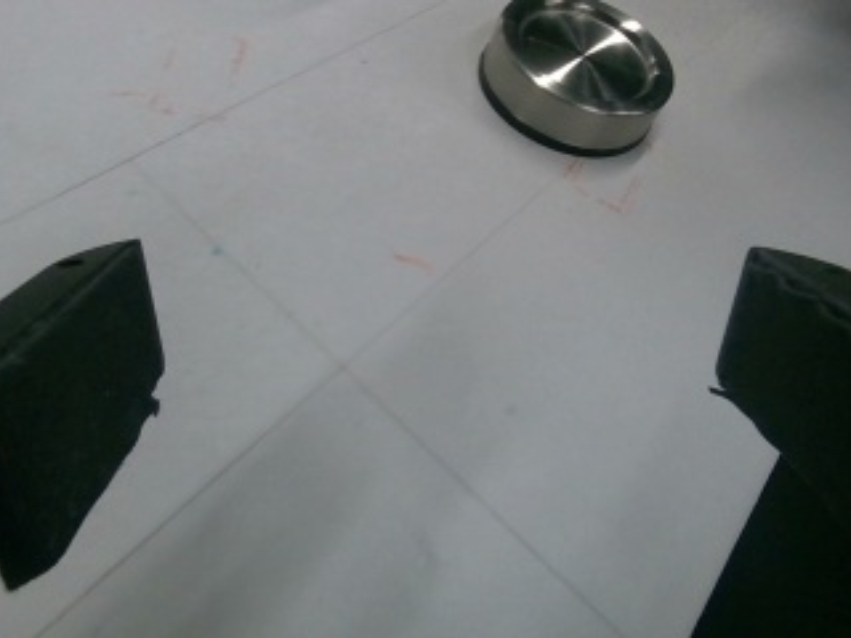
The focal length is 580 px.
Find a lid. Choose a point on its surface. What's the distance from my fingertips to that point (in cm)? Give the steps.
Where the fingertips would meet: at (430, 294), depth: about 10.8 cm
Lid: at (575, 73), depth: about 21.2 cm
Ahead = object depth - fingertip depth = 21.2 - 10.8 = 10.4 cm
Right of the fingertips: about 5.8 cm
Down from the fingertips: about -8.6 cm
Total distance = sqrt(ahead^2 + right^2 + down^2) = sqrt(10.4^2 + 5.8^2 + (-8.6)^2) = 14.7 cm
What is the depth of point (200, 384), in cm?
14.7
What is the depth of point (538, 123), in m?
0.209
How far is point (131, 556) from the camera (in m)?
0.125
